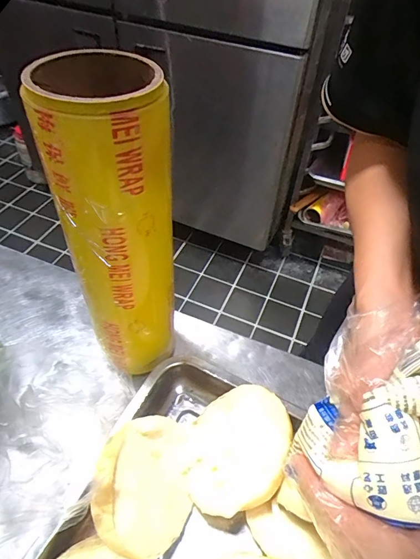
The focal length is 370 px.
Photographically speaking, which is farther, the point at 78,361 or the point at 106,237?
the point at 78,361

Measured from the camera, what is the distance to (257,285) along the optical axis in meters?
1.575

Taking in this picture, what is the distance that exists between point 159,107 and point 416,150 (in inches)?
6.71

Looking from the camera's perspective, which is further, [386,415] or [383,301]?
[383,301]

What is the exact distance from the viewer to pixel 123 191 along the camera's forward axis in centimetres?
25.0

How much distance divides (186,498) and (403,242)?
300 mm

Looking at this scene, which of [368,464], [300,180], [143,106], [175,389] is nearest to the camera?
[143,106]

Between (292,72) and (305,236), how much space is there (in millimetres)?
815

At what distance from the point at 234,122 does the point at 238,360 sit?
1.389 m

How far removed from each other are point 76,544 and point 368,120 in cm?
42.6

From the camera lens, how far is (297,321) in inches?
57.09

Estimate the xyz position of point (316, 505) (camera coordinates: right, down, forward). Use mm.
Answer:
(79, 167, 277)

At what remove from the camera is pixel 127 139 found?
226 mm

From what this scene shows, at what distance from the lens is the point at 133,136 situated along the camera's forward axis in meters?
0.227

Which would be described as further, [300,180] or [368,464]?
[300,180]

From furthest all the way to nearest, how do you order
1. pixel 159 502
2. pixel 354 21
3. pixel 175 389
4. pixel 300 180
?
pixel 300 180
pixel 175 389
pixel 159 502
pixel 354 21

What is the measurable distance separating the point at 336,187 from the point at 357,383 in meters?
1.206

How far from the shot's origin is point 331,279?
5.287ft

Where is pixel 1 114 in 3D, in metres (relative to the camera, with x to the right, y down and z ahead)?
(-1.093, -0.864, 1.960)

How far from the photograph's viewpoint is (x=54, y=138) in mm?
223

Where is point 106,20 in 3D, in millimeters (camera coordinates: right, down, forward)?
(-300, -753, 1086)

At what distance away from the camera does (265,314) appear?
1.482 m

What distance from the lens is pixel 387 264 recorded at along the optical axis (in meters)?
0.315
